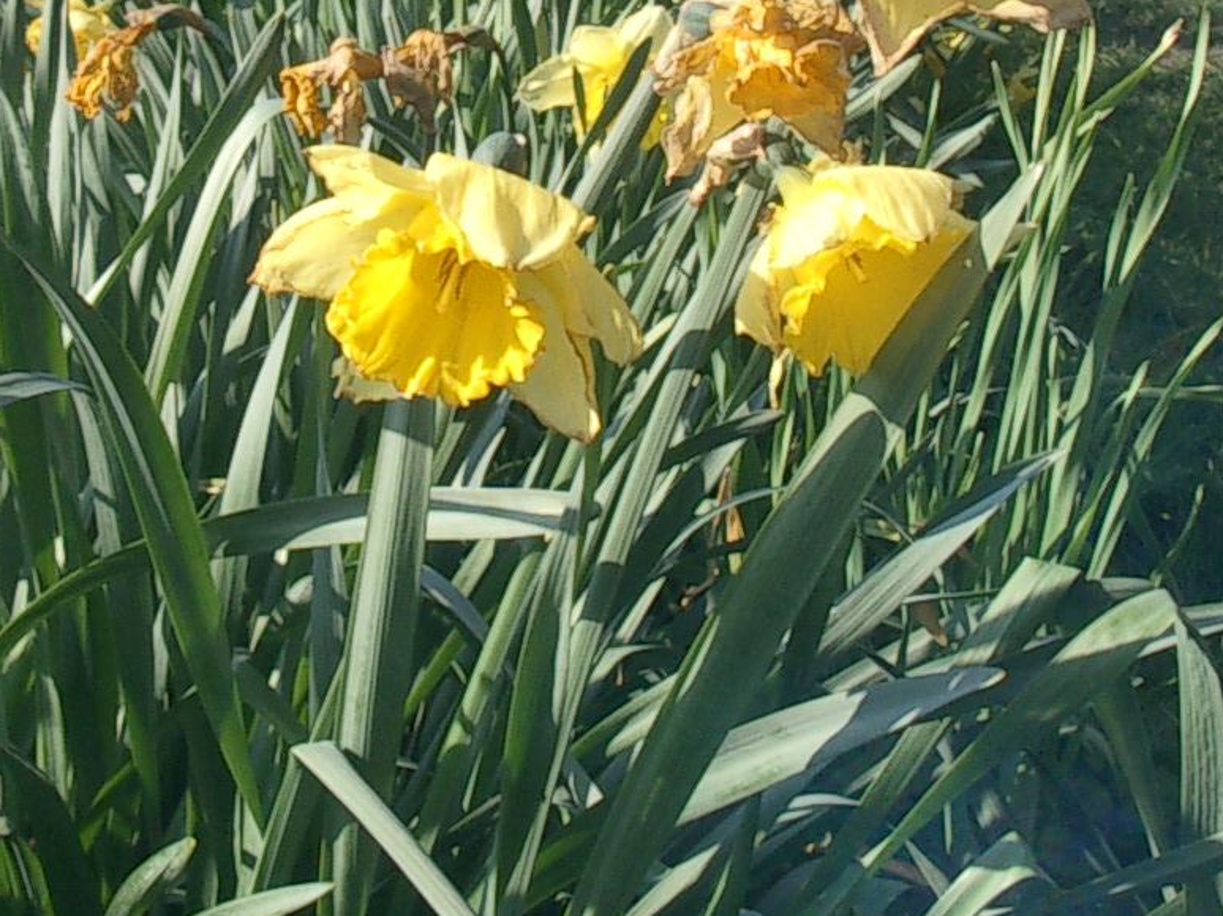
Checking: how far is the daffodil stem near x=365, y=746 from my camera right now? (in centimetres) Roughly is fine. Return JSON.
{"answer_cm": 66}
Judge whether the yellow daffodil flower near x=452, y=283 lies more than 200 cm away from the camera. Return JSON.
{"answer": false}
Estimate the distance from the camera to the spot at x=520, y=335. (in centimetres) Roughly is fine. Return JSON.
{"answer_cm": 66}
